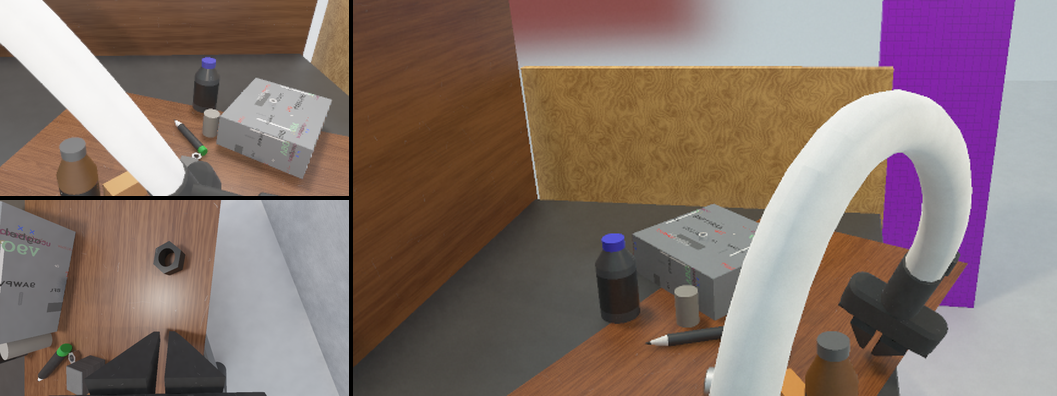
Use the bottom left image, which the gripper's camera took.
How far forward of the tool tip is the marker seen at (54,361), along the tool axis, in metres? That'd be 0.040 m.
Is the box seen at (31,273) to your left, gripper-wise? yes
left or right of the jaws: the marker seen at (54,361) I'd say left.
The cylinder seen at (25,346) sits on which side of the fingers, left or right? My answer: left.
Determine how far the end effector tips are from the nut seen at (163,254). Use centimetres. 8.1 cm away.
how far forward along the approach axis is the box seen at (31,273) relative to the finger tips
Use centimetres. The box seen at (31,273) is 5.8 cm ahead.
